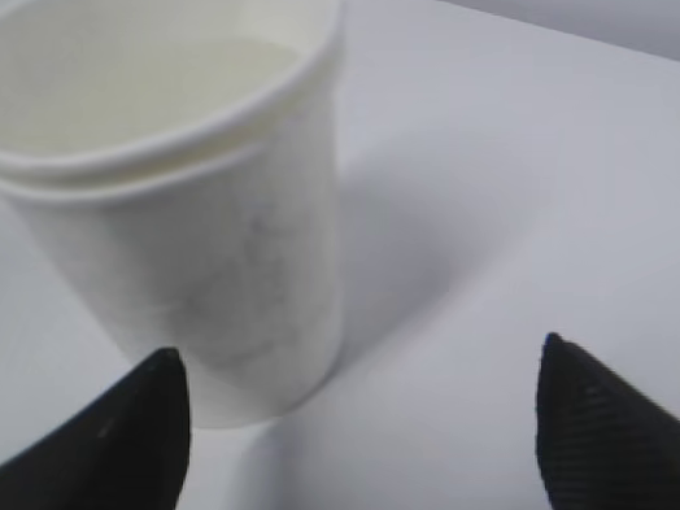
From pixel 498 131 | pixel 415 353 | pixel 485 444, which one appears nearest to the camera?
pixel 485 444

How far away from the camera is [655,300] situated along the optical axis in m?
0.168

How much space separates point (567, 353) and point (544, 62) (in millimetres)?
195

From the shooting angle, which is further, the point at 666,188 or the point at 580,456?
the point at 666,188

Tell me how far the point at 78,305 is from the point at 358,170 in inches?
3.97

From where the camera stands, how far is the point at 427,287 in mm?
181

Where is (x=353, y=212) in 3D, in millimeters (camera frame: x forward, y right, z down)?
(210, 5, -14)

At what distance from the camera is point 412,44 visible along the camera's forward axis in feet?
0.970

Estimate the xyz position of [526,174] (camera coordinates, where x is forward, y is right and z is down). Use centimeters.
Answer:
(21.4, 6.3, -2.7)

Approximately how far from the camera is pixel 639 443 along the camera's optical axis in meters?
0.082

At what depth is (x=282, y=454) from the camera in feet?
0.484

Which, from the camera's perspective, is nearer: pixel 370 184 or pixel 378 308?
pixel 378 308

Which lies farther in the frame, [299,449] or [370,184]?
[370,184]

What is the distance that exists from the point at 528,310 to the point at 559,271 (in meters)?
0.018

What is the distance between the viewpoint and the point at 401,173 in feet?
0.731

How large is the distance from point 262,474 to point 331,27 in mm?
219

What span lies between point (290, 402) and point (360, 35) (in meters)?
0.209

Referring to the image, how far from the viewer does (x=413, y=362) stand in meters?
0.162

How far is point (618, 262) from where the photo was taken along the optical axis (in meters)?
0.179

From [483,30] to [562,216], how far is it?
139 millimetres

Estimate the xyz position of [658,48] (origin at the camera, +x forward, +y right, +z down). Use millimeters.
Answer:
(283, 144, -93)

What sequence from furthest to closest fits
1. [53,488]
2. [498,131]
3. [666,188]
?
[498,131] → [666,188] → [53,488]

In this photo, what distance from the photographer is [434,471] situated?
0.140 metres
